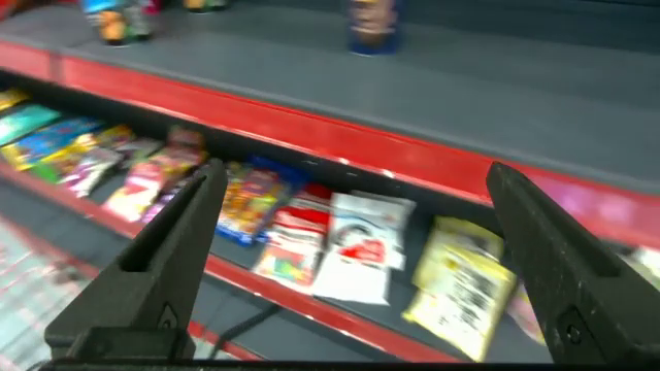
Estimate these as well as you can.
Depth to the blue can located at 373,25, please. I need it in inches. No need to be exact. 16 inches
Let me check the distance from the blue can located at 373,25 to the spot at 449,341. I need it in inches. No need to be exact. 20 inches
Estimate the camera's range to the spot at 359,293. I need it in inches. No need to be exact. 25 inches
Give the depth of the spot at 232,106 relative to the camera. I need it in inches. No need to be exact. 14 inches
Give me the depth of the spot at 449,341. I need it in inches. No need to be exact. 23 inches
